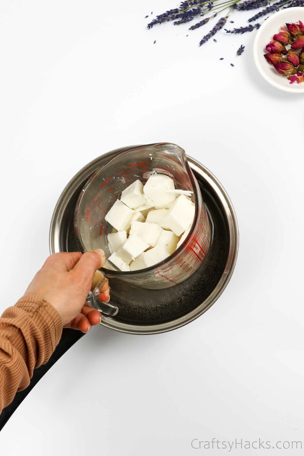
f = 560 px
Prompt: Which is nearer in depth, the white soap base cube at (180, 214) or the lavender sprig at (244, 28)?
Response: Checking the white soap base cube at (180, 214) against the lavender sprig at (244, 28), the one with less depth is the white soap base cube.

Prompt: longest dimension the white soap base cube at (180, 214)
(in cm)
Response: Measured along its longest side, the white soap base cube at (180, 214) is about 3.6 centimetres.

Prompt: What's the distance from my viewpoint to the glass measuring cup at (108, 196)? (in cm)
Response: The glass measuring cup at (108, 196) sits 57.4 centimetres from the camera.

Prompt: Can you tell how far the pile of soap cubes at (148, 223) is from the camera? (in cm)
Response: Measured from the camera, the pile of soap cubes at (148, 223) is 55.3 centimetres away.

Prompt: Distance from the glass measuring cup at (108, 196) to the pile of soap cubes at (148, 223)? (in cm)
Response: The distance from the pile of soap cubes at (148, 223) to the glass measuring cup at (108, 196) is 5.4 centimetres.

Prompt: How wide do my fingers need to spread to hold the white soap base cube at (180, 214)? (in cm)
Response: Side to side, the width of the white soap base cube at (180, 214) is about 2.5 centimetres.

